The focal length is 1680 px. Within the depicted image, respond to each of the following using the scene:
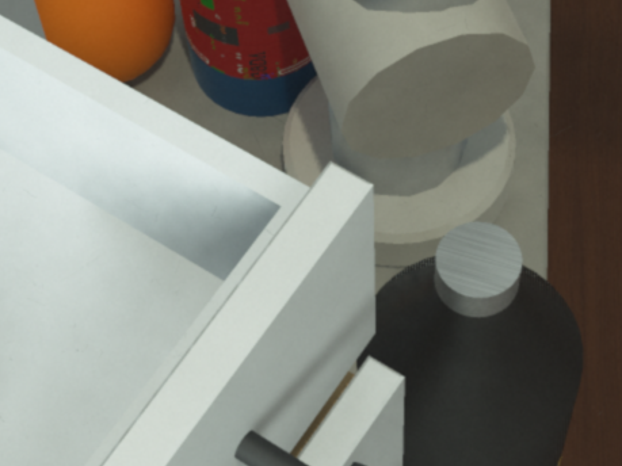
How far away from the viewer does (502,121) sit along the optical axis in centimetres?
94.4

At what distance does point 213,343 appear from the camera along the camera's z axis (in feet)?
1.23

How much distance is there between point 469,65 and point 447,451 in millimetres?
225

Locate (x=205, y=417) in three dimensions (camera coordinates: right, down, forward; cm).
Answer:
(-2.3, 4.1, 37.0)

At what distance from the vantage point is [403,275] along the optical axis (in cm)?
66.5

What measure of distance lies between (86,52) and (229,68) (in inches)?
3.26

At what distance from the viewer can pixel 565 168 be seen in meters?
2.04

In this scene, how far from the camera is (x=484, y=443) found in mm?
639

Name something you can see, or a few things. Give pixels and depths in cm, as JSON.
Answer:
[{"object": "bottle", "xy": [472, 413], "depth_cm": 63.1}]

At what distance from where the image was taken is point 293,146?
0.94 meters

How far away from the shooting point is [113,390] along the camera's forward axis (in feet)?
1.50

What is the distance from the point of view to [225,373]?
0.37m

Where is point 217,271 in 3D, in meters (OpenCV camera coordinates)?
(-0.026, 0.011, 0.470)
